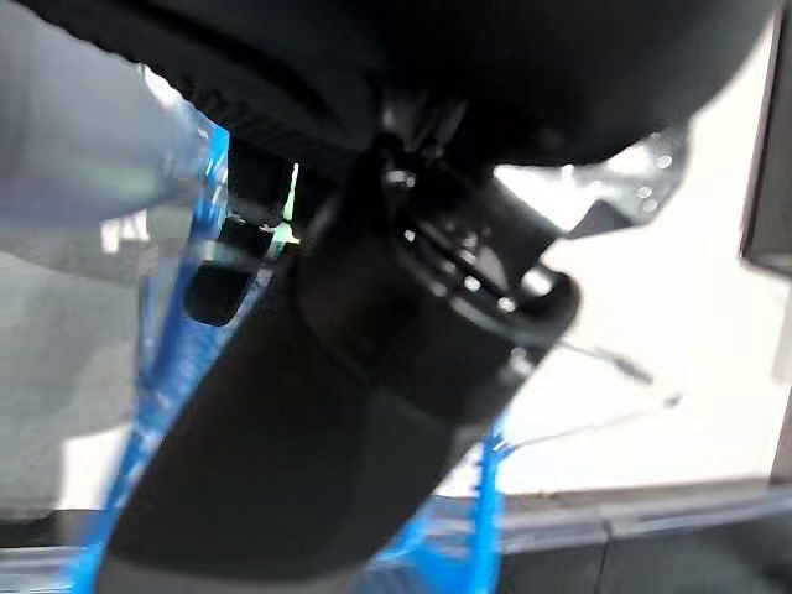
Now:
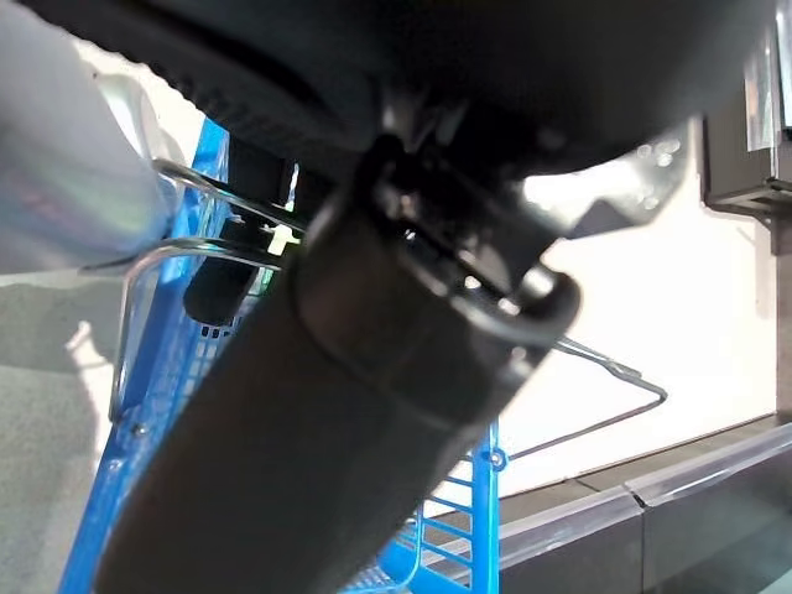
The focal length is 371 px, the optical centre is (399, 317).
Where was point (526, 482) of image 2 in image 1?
[505, 487]
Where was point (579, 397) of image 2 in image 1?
[572, 419]
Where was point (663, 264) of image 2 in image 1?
[687, 307]
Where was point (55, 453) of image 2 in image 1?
[83, 365]
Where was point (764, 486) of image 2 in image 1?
[736, 544]
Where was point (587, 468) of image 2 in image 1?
[565, 487]
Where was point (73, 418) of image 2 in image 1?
[105, 337]
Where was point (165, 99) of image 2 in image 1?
hidden
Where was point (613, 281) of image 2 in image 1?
[631, 314]
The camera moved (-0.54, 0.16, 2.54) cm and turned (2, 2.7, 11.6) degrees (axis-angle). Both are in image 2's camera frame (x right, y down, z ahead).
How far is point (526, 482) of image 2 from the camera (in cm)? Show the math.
In image 1: (505, 487)
Lens distortion: small
Without the rotation = (505, 487) rotated by (-2, -2.7, -11.6) degrees = (521, 477)
Disparity in x = 521 - 526 = -5 px, too small to triangulate
Depth by eye ≈ 65.9 cm
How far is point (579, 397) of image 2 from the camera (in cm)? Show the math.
In image 1: (572, 419)
Lens distortion: small
Without the rotation = (572, 419) rotated by (-2, -2.7, -11.6) degrees = (570, 396)
Disparity in x = 570 - 579 = -9 px, too small to triangulate
Depth by eye ≈ 71.3 cm
